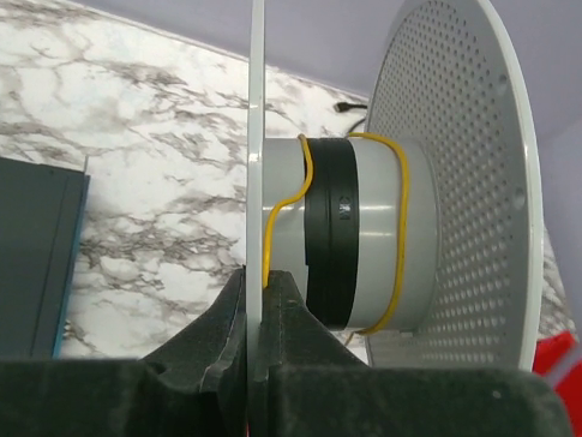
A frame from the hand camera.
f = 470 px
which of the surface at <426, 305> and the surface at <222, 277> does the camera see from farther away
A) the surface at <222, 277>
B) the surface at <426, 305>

A)

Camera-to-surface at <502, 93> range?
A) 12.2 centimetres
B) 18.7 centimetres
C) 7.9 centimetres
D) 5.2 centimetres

A)

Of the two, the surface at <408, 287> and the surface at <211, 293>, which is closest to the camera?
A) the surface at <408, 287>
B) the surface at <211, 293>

A)

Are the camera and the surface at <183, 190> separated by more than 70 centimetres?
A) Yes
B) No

B)

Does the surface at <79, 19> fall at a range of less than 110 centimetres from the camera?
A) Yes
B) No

A)

